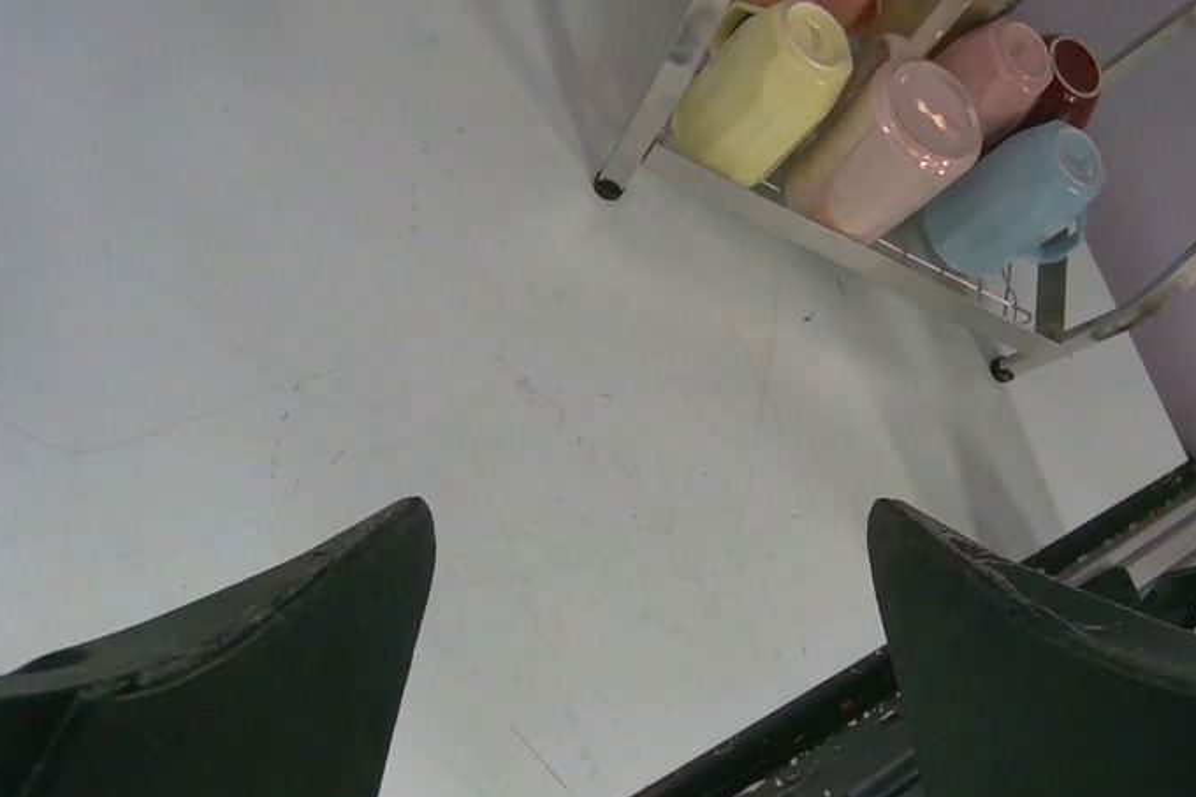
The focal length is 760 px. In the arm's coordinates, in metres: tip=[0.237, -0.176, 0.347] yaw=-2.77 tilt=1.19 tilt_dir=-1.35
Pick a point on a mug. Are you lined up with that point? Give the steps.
Mug: pixel (767, 87)
Spot straight below the gripper: (443, 602)
Gap right in the image ≈ 0.151 m
Gap up in the image ≈ 0.300 m
Image right, in the arm's axes = (cos(yaw), sin(yaw)) = (cos(-2.77), sin(-2.77)) = (-0.932, -0.363)
Image up, in the arm's axes = (-sin(yaw), cos(yaw)) = (0.363, -0.932)
Move = gap right * image right + gap up * image up = 0.151 * (-0.932, -0.363) + 0.300 * (0.363, -0.932) = (-0.032, -0.334) m
Goal = tip + move = (0.237, -0.176) + (-0.032, -0.334) = (0.205, -0.510) m
Length of the move = sqrt((-0.032)^2 + (-0.334)^2) = 0.336 m
Lined up (within 0.02 m)? 0.336 >= 0.02, so no
